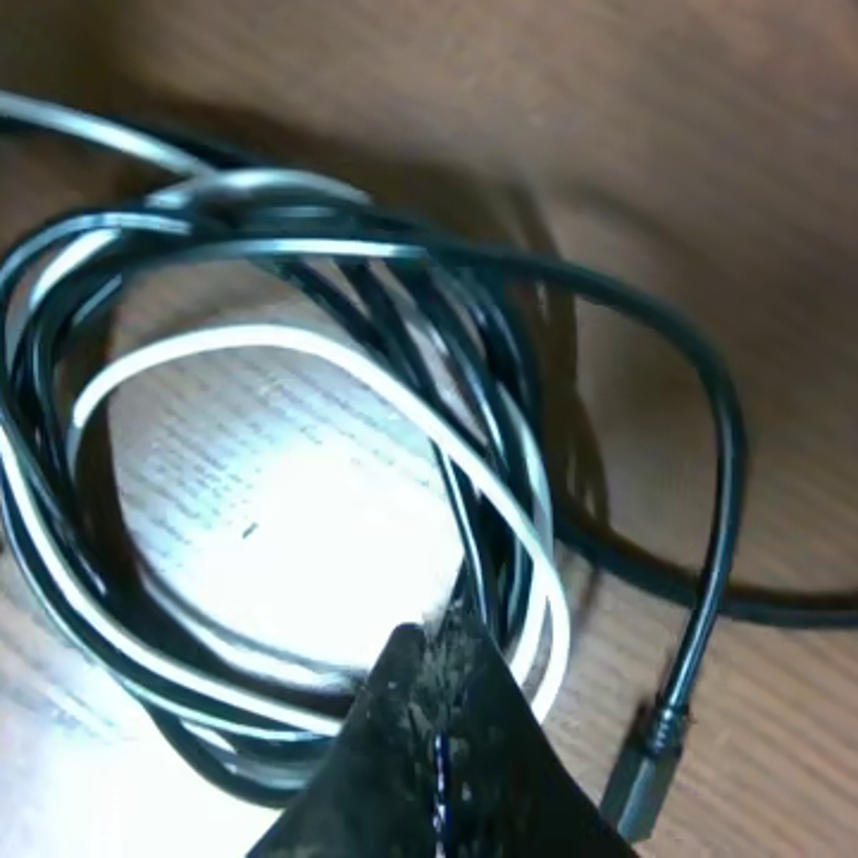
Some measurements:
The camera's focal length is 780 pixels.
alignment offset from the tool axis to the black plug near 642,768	right 4.1 cm, then down 4.7 cm
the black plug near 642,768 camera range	14.3 cm
